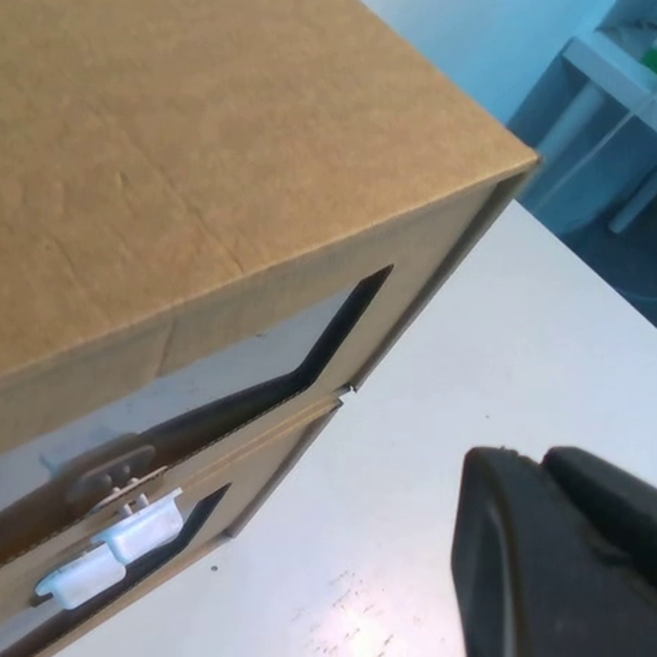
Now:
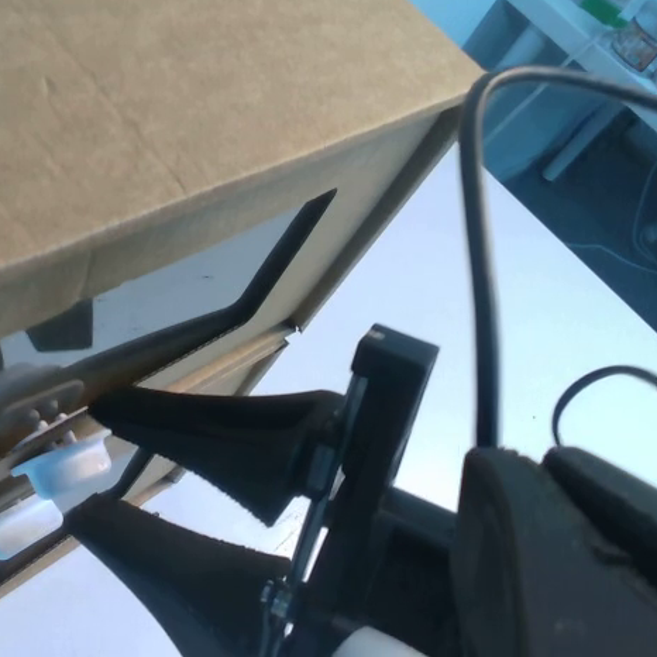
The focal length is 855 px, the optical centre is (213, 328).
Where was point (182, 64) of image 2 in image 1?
[241, 154]
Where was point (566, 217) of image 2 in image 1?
[634, 270]
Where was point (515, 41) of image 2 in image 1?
[573, 98]
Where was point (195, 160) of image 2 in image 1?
[252, 242]
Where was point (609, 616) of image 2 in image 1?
on the gripper
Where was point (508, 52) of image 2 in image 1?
[566, 110]
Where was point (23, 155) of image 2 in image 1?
[100, 243]
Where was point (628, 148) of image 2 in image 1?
out of view
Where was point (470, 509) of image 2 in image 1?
on the gripper
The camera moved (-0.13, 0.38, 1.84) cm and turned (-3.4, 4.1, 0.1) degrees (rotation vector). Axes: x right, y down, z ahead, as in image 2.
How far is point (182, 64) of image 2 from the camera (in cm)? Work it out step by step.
Same point in image 1: (241, 154)
Lens distortion: small
Without the rotation = (241, 154) rotated by (3.4, -4.1, -0.1) degrees = (179, 100)
Parallax in y = 100 − 64 = 36 px
Pixels from centre = 100 − 328 = -228 px
Depth = (focal length × move down − pixels from centre × move ahead) ÷ parallax = (855 × 0.38 − (-228) × 1.84) ÷ 36 = (324.9 − (-419.52)) ÷ 36 = 744.42 ÷ 36 = 20.7 cm
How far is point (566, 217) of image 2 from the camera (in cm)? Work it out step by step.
Same point in image 1: (634, 270)
Lens distortion: small
Without the rotation = (634, 270) rotated by (3.4, -4.1, -0.1) degrees = (562, 221)
Parallax in x = 562 − 566 = -4 px, too small to triangulate
Depth ≈ 244.4 cm
